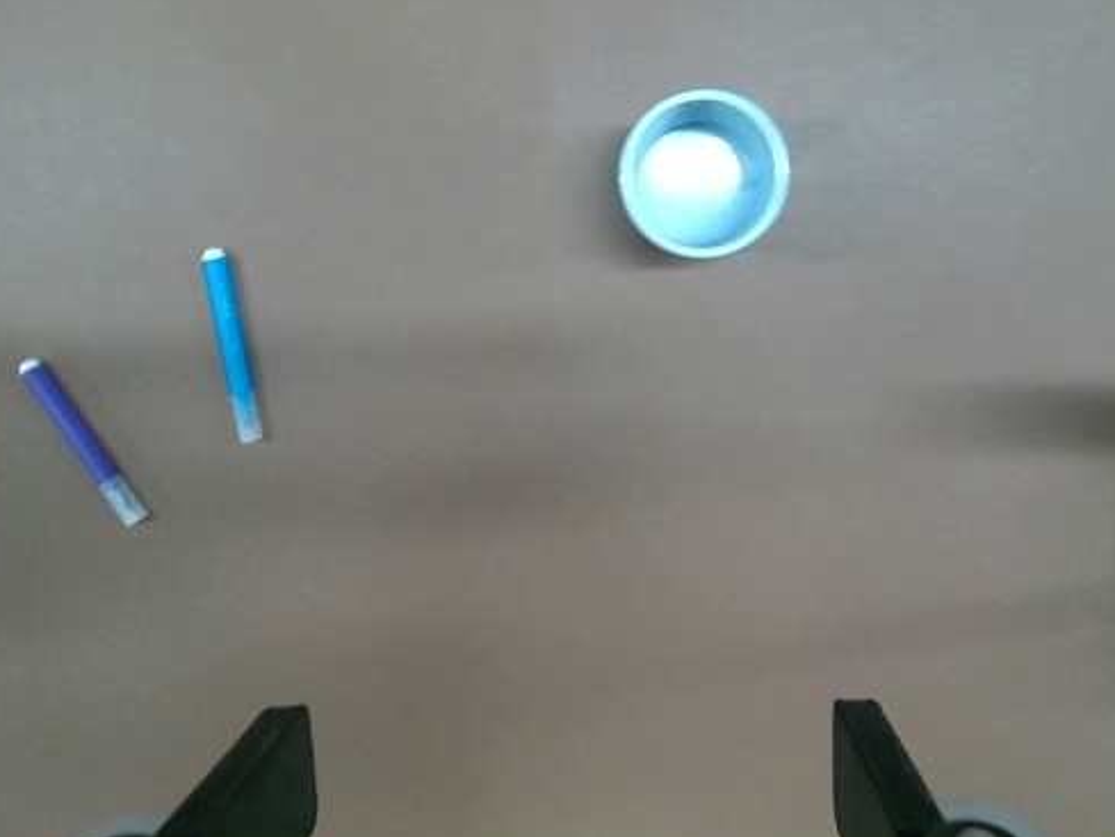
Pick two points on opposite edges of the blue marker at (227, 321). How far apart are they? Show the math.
True size ≈ 13.2 cm
Endpoints: (213, 250), (252, 440)
Apparent size = √((252 - 213)² + (440 - 250)²) = 194 px
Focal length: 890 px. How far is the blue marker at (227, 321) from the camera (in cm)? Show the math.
Distance = focal length × true size / apparent size = 890 × 13.2 / 194 = 60.6 cm
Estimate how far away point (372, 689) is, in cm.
65.8
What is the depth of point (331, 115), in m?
0.57
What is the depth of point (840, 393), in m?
0.60
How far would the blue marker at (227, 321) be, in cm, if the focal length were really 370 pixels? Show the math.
Distance = focal length × true size / apparent size = 370 × 13.2 / 194 = 25.2 cm
